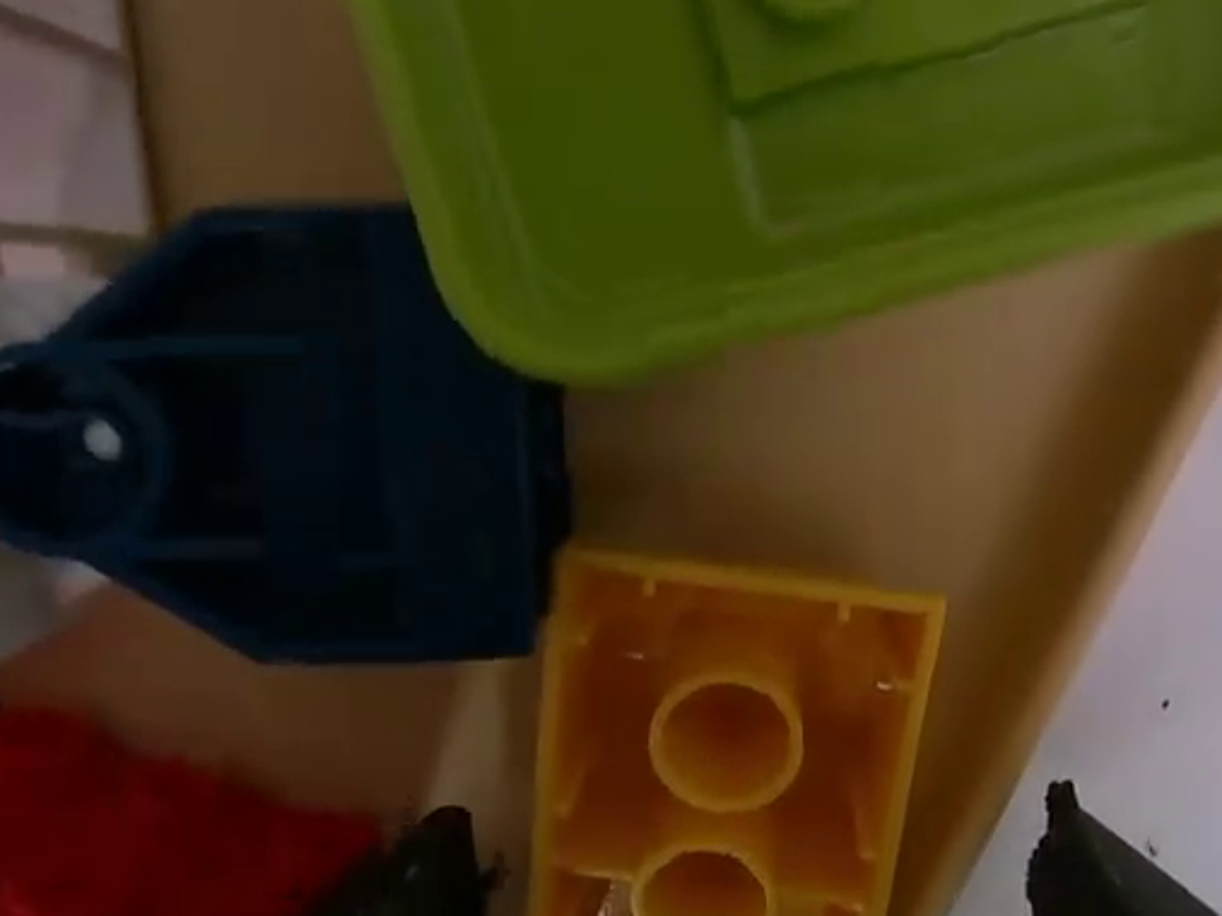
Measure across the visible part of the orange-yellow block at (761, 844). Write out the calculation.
Real span ~ 3.1 cm
Edges: (536, 817), (892, 860)
Span in the image = sqrt((892 - 536)**2 + (860 - 817)**2) = 359 px
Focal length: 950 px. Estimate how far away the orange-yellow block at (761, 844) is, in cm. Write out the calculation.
Distance from the camera = focal length * real span / span in the image = 950 * 3.1 / 359 = 8.2 cm
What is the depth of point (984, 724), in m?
0.097
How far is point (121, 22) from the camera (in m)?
0.084
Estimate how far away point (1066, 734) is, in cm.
10.3
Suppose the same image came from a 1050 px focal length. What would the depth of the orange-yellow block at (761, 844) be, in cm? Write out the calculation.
Distance from the camera = focal length * real span / span in the image = 1050 * 3.1 / 359 = 9.1 cm
